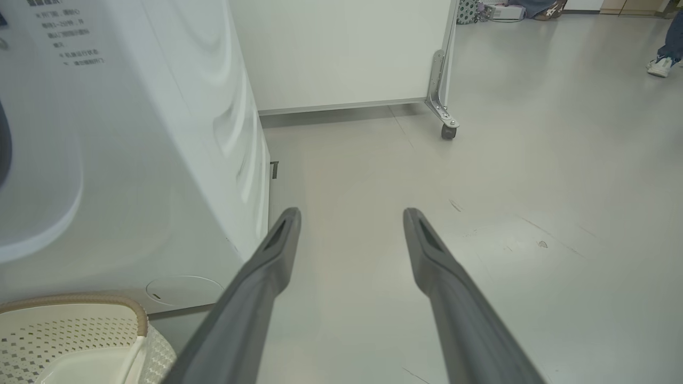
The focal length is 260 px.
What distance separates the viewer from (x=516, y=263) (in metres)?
0.538

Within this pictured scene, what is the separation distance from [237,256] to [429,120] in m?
0.880

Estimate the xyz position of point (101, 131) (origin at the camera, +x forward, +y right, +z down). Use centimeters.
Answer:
(22.0, -20.7, -6.8)

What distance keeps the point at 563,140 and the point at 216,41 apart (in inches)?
42.12

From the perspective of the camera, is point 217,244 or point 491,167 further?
point 491,167

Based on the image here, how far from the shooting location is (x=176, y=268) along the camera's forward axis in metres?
0.368

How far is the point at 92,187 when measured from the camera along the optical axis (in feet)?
0.833

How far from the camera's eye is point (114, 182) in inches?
10.08

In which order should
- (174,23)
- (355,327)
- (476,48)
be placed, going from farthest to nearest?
1. (476,48)
2. (355,327)
3. (174,23)

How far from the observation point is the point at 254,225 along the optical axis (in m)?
0.490

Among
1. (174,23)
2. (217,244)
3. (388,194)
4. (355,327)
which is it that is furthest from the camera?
(388,194)

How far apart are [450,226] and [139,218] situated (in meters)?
0.588

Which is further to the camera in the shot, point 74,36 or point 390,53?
point 390,53

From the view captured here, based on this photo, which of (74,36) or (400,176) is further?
(400,176)

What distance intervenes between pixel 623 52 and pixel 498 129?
5.465ft

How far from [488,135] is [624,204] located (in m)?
0.421

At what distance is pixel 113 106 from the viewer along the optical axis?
8.22 inches

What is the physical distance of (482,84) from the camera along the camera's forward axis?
1228 mm

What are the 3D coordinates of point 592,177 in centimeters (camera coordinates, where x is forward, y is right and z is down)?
(72.5, 72.9, -9.1)

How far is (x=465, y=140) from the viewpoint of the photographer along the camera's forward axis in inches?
34.61

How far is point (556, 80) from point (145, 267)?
69.84 inches

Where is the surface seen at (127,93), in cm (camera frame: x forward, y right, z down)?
(20.5, -17.1, -9.4)

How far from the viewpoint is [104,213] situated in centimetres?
27.8
